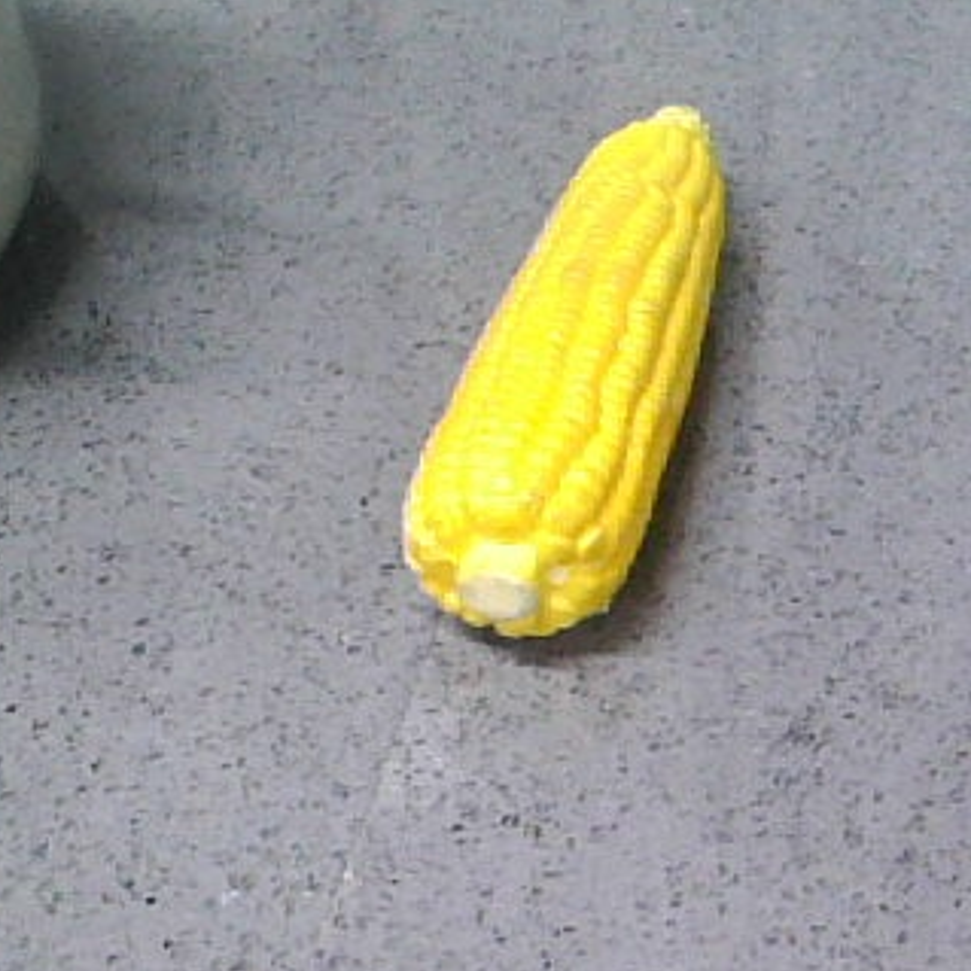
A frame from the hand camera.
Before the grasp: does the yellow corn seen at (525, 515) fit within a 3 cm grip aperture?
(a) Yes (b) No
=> (b)
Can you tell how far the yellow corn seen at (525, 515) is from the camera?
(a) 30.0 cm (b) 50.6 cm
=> (a)
